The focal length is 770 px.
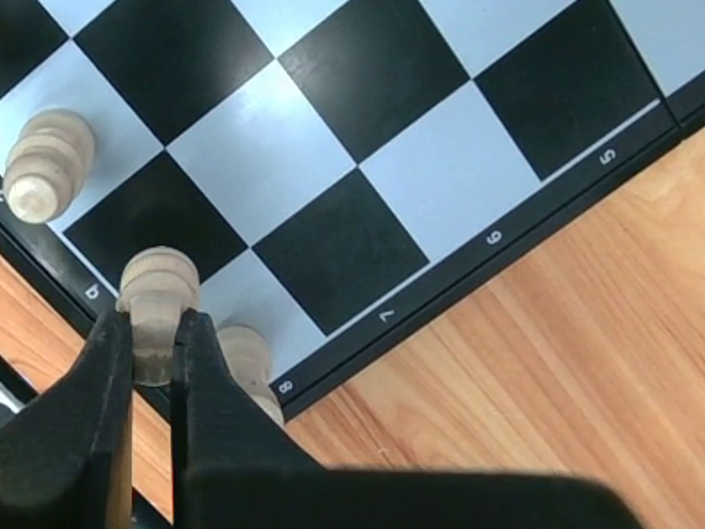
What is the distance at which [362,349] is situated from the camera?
19.9 centimetres

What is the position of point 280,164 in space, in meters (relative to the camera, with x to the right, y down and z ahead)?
(-0.017, -0.023, 0.175)

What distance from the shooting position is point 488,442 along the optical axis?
24.0 cm

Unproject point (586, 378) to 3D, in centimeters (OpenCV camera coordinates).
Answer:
(6.5, 3.2, 23.9)

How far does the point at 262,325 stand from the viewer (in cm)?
19.0

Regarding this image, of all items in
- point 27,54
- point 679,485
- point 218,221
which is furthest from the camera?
point 679,485

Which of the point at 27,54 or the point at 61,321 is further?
the point at 61,321

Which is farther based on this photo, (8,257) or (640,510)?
(640,510)

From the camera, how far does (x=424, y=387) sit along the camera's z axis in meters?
0.228

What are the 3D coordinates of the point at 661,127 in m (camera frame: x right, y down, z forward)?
(0.070, -0.032, 0.194)

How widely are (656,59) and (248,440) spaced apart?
145 millimetres

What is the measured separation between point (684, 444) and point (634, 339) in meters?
0.043

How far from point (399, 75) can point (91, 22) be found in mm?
68

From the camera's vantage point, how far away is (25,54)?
0.152m

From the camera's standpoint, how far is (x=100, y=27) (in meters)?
0.154

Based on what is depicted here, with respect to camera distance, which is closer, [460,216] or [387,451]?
[460,216]

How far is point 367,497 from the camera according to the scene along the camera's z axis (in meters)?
0.034

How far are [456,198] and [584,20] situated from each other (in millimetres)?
47

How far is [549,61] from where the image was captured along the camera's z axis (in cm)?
18.1

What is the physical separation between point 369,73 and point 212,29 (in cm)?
3.6

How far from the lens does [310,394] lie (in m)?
0.201

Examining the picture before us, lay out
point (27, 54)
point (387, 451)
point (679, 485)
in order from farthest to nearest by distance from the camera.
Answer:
point (679, 485) > point (387, 451) > point (27, 54)

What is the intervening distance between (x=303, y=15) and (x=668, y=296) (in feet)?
0.439
